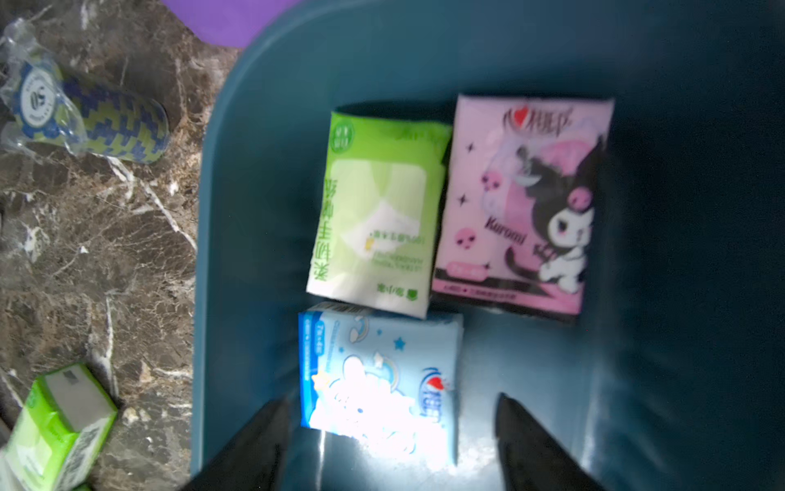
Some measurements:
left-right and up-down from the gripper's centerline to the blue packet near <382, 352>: 0.3 centimetres to the left, 0.1 centimetres up
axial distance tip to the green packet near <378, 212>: 3.9 centimetres
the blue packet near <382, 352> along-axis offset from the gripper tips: 2.3 centimetres
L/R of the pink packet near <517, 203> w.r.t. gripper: Right
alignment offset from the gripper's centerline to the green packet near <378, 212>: 0.5 centimetres to the left, 5.3 centimetres up
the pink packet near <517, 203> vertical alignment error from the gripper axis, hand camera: 5.9 centimetres up
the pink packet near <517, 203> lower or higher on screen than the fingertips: Higher
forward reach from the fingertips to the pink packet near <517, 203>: 2.9 centimetres
